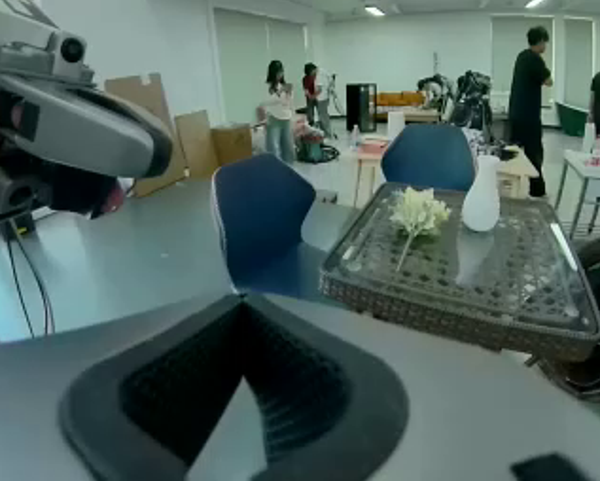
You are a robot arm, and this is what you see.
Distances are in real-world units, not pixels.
the point at (103, 292)–the point at (88, 4) distance: 2.73 m
the point at (88, 4) observed depth: 1.67 m
range to the point at (334, 231): 2.23 m
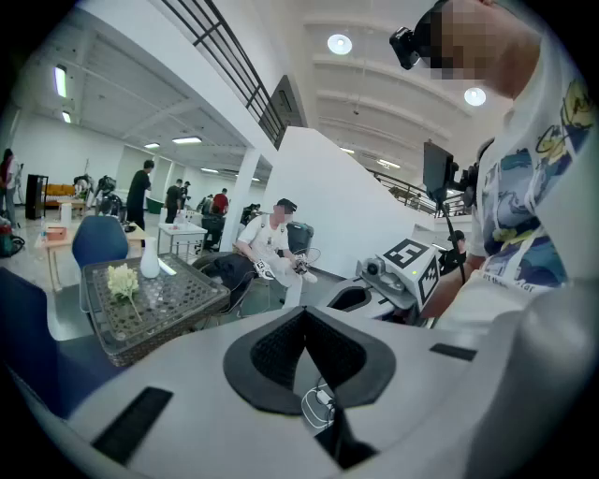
the point at (260, 143)–the point at (202, 238) distance: 2.33 m
the point at (384, 234) observed depth: 3.26 m
range to the point at (334, 210): 3.40 m
